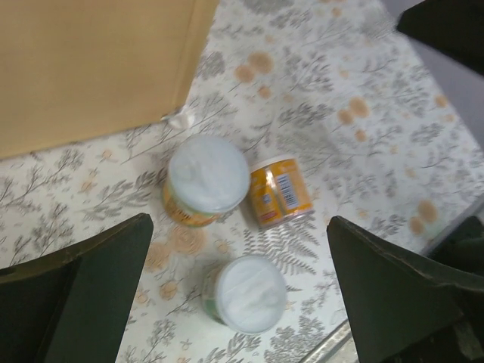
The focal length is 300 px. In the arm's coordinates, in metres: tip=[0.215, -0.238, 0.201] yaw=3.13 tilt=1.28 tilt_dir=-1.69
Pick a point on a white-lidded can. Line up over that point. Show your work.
White-lidded can: at (244, 294)
Going straight down, the gripper lands at: (176, 264)
Error right in the picture ≈ 0.052 m
Error up in the picture ≈ -0.031 m
Picture right, in the arm's axes = (cos(yaw), sin(yaw)) = (cos(3.13), sin(3.13)) = (-1.000, 0.012)
Picture up, in the arm's axes = (-sin(yaw), cos(yaw)) = (-0.012, -1.000)
Move = error right * picture right + error up * picture up = 0.052 * (-1.000, 0.012) + (-0.031) * (-0.012, -1.000) = (-0.052, 0.032) m
New position = tip + move = (0.215, -0.238) + (-0.052, 0.032) = (0.163, -0.206) m
Distance to move = sqrt((-0.052)^2 + 0.032^2) = 0.061 m
Lined up before moving (within 0.02 m)? 0.061 >= 0.02, so no
